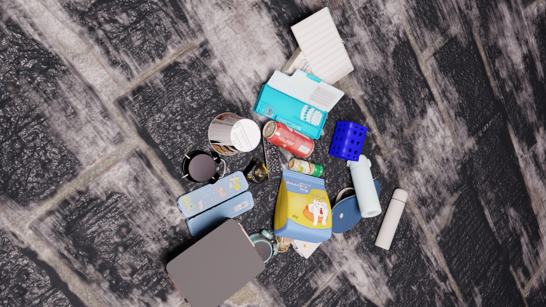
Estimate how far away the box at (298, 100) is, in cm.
117.5
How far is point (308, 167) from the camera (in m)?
1.21
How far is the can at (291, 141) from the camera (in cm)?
116.7
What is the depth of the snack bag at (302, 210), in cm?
119.9
